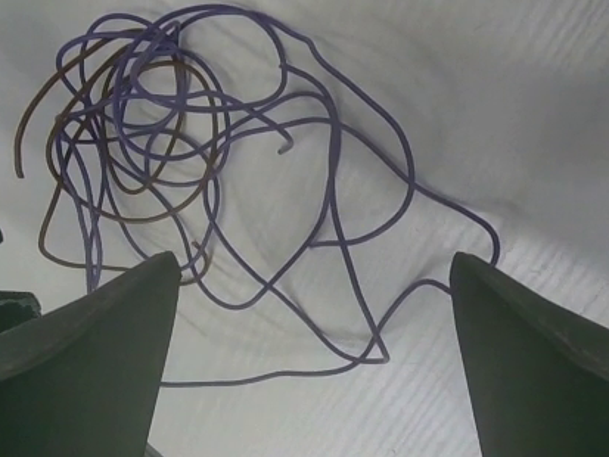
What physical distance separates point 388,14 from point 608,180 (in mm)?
78

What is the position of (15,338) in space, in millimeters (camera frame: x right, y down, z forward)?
(-46, 18, 93)

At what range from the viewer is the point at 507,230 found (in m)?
0.171

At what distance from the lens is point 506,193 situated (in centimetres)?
16.7

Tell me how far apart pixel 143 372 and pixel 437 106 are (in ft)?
0.357

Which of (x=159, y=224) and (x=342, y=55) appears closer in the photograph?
(x=342, y=55)

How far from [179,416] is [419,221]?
0.533ft

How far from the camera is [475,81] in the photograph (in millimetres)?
161

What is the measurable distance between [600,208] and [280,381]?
0.139m

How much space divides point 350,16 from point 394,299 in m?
0.094

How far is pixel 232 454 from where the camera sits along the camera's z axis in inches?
10.53

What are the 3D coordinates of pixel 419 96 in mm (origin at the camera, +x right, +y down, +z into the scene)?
(34, -40, 170)

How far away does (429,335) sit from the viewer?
195 millimetres

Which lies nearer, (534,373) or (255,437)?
(534,373)

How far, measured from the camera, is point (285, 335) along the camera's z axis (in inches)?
8.93

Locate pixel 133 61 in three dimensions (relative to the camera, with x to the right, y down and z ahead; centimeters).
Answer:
(-6.5, -6.4, 21.9)

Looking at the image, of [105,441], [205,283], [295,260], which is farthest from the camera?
[205,283]

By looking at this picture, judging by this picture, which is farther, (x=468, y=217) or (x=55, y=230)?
(x=55, y=230)

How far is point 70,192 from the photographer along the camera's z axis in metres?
0.262

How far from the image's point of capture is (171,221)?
0.778 ft

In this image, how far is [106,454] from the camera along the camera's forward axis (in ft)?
0.342

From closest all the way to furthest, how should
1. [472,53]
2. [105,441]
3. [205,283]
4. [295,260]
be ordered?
[105,441]
[472,53]
[295,260]
[205,283]

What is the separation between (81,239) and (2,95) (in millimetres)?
76
